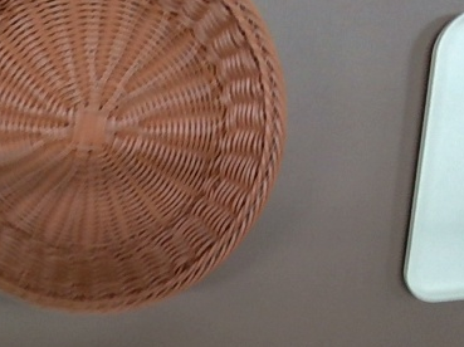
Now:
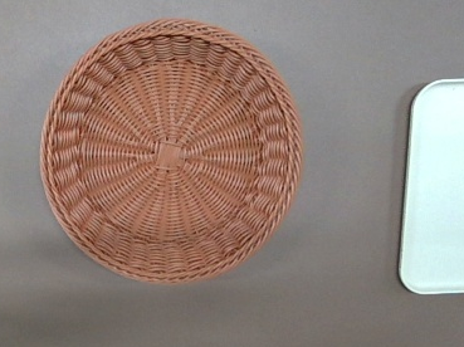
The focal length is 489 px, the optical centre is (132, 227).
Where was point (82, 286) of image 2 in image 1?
out of view
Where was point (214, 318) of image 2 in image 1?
[165, 344]
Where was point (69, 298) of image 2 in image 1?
out of view
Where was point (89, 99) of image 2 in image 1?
out of view
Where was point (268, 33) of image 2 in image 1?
out of view
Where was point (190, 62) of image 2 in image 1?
out of view
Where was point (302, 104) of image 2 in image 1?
[282, 48]
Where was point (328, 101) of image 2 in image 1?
[319, 42]
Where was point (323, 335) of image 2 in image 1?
out of view
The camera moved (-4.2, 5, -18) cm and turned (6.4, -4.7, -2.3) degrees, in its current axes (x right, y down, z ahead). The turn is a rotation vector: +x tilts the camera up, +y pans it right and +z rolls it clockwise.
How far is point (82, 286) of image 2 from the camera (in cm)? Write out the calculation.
In image 1: out of view, so can't triangulate
Estimated depth ≈ 63.4 cm
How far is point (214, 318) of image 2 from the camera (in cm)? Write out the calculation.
In image 1: (165, 344)
Lens distortion: small
Corrected for the turn = (165, 344) rotated by (-6.4, 4.7, 2.3) degrees = (201, 407)
Shift in y = 407 - 318 = 89 px
Pixels from centre = 407 - 227 = 180 px
Depth = (focal length * move down - pixels from centre * move ahead) / shift = (489 * 5 - 180 * (-18)) / 89 = (2445 - (-3240)) / 89 = 5685 / 89 = 63.9 cm
